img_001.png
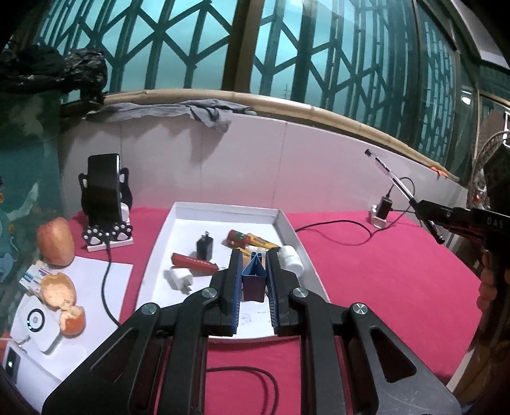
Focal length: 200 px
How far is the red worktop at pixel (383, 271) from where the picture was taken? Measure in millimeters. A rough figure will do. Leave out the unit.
366
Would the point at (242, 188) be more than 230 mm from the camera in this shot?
yes
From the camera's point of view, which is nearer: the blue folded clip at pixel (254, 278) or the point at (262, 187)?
blue folded clip at pixel (254, 278)
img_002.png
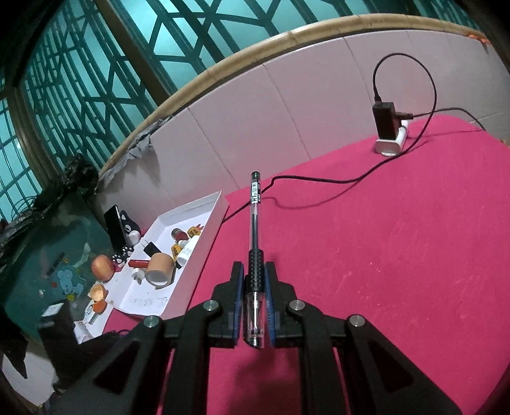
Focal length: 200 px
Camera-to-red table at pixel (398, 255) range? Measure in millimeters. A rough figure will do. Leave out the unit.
171
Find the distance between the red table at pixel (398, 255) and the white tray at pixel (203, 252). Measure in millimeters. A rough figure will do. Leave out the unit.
300
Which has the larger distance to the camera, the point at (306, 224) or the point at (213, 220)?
point at (213, 220)
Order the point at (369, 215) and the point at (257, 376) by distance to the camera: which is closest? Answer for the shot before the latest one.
point at (257, 376)
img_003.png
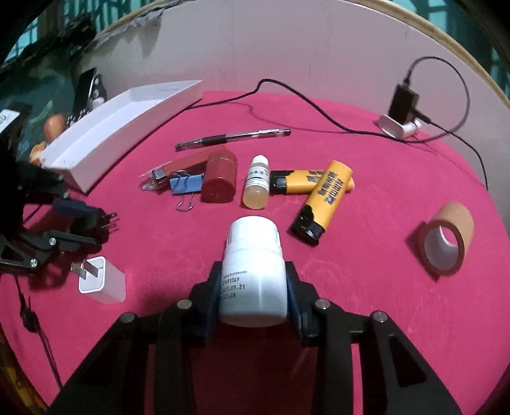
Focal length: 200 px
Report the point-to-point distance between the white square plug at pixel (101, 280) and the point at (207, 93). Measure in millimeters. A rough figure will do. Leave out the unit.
424
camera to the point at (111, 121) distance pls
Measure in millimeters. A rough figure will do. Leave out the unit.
317
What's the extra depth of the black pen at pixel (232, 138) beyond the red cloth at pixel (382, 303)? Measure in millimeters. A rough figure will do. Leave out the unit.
120
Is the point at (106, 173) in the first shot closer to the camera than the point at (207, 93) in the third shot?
yes
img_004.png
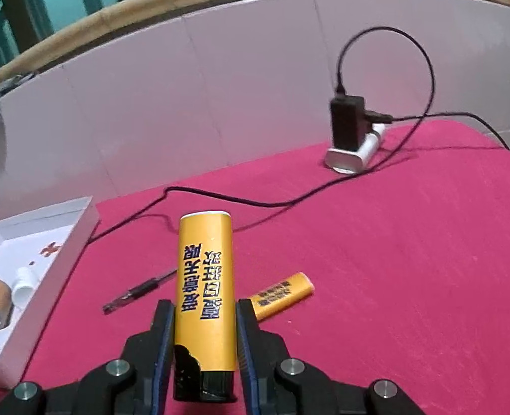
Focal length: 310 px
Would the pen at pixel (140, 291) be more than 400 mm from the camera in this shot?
no
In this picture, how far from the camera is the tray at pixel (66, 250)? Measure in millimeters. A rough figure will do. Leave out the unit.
329
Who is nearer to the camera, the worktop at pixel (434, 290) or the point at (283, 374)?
point at (283, 374)
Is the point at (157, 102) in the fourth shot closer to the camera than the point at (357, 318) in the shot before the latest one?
no
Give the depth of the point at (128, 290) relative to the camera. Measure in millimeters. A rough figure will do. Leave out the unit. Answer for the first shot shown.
237
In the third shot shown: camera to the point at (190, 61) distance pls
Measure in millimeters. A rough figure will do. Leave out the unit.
335
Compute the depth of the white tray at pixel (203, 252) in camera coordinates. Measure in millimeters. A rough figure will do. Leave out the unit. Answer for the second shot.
339
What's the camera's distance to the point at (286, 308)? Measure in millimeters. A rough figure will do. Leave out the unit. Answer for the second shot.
75
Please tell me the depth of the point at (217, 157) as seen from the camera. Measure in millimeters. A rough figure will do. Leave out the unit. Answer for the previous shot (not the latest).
164
